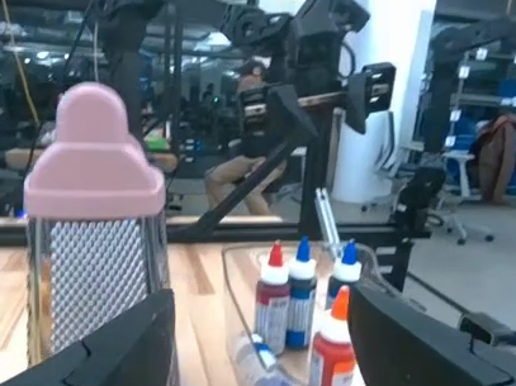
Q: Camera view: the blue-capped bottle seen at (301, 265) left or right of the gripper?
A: right
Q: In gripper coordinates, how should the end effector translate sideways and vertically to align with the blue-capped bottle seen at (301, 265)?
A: 2.5 inches to the right and 4.9 inches down
